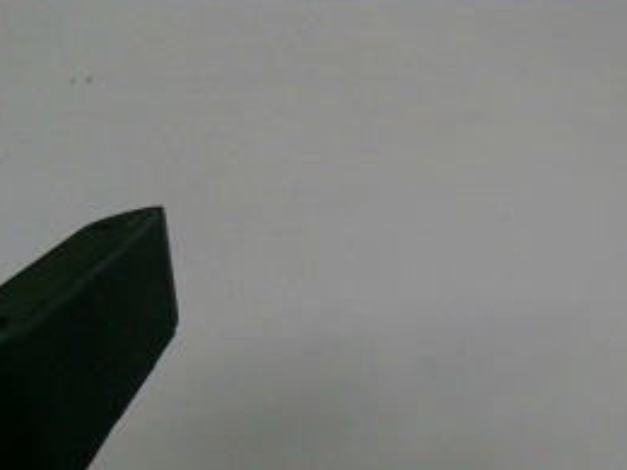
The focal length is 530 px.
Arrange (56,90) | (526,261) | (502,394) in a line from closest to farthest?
(502,394) < (526,261) < (56,90)

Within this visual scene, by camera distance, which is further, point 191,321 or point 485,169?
point 485,169

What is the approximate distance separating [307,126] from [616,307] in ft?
0.572

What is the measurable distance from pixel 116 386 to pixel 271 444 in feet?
0.349

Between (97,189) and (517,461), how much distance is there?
20.2cm

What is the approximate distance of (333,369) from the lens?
19.0cm

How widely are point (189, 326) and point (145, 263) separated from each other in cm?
12.0

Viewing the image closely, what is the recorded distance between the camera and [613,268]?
224 millimetres

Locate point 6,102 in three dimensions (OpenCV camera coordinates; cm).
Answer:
(-14.8, -6.5, 27.8)

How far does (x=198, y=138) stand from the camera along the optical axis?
0.880 feet

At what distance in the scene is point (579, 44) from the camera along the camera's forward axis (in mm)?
361

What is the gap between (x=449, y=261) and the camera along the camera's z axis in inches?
8.81

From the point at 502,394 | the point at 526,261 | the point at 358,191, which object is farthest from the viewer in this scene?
the point at 358,191

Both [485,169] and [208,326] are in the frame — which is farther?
[485,169]

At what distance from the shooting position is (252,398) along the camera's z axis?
0.182 m

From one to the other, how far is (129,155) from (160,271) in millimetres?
185

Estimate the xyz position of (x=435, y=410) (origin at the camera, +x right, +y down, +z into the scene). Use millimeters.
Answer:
(43, 62, 180)

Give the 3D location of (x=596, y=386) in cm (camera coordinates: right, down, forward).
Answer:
(10.8, 5.8, 18.6)

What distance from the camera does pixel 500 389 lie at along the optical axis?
18.5 cm

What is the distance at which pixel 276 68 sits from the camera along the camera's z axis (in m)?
0.313

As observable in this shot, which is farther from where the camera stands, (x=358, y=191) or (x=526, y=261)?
(x=358, y=191)

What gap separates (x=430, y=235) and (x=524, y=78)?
0.162m

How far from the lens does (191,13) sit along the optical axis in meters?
0.348
